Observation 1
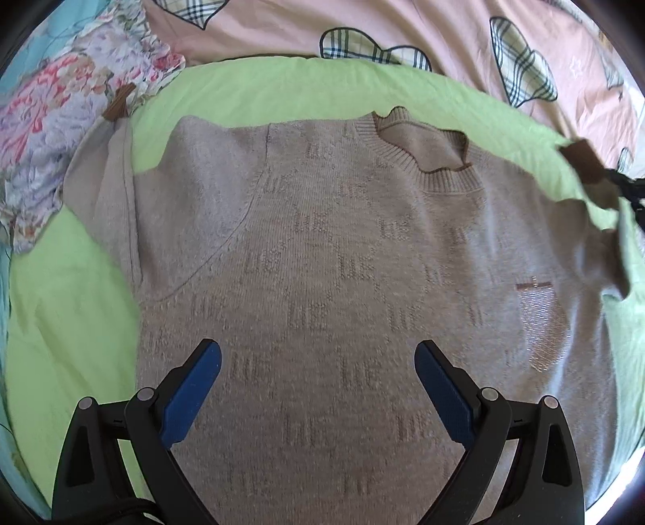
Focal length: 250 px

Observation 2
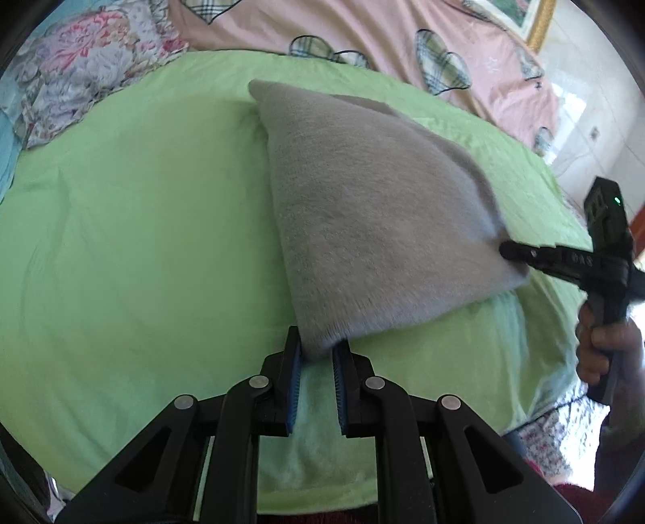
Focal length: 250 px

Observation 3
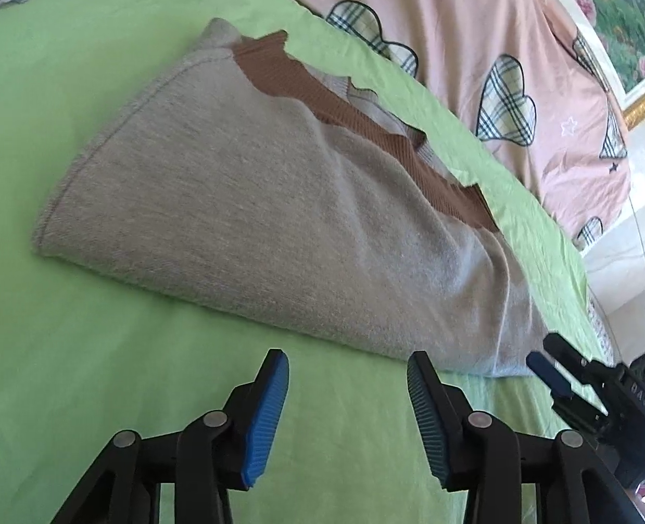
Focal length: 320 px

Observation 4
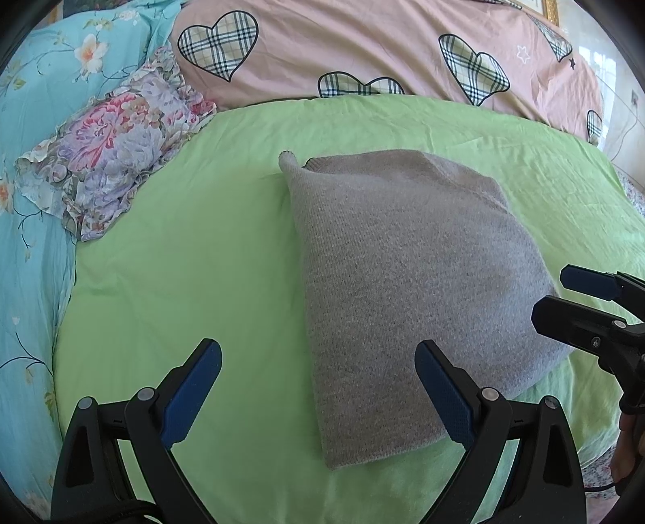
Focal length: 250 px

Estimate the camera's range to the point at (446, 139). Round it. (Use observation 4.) It's 0.38 m away.
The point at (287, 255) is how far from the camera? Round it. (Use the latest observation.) The camera is 0.24 m from the point at (287, 255).
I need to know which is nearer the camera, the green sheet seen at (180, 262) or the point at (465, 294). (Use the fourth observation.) Pretty sure it's the point at (465, 294).
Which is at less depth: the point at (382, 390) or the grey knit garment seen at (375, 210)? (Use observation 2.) The closer one is the point at (382, 390).
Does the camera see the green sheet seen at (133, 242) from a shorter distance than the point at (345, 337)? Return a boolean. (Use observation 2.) False
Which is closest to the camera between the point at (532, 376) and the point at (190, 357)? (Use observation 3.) The point at (190, 357), by the look of it.
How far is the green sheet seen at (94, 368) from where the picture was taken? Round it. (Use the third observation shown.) Its depth is about 0.09 m.
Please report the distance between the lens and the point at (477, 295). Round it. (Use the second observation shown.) About 0.15 m.
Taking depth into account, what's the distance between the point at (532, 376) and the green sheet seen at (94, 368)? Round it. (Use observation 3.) Looks like 0.39 m.
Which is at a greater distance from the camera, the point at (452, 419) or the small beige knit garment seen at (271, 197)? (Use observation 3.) That's the small beige knit garment seen at (271, 197).
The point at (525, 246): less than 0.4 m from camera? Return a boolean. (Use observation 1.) True
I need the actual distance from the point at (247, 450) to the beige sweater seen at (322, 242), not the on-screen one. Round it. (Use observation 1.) Approximately 0.15 m.
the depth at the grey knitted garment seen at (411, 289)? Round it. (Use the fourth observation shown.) 0.15 m.
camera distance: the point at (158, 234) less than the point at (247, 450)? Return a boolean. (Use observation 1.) False
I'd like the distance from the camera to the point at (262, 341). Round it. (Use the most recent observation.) Its depth is about 0.18 m.
